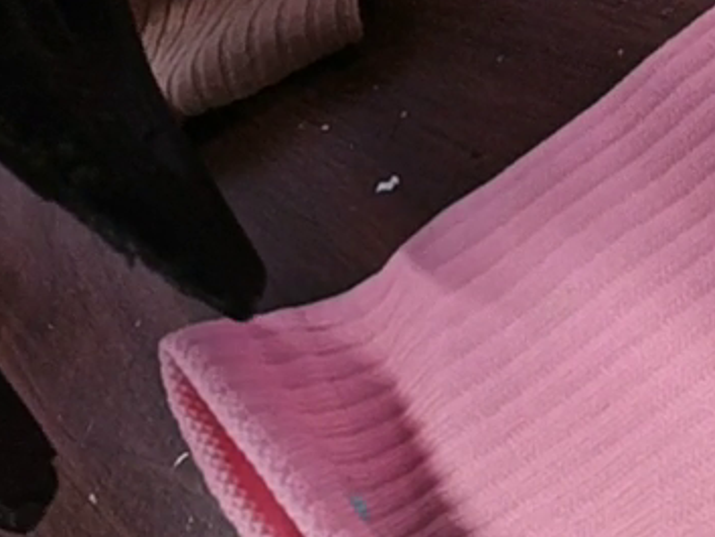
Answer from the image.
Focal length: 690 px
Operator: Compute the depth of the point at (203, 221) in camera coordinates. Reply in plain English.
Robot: Somewhere near 0.074 metres.
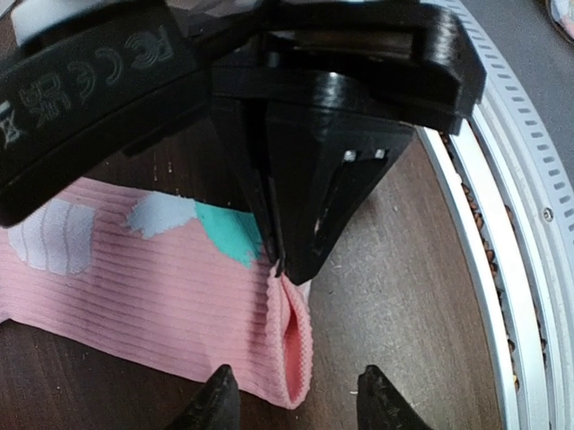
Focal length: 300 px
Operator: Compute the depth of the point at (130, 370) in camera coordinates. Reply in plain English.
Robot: Somewhere near 0.126 metres.
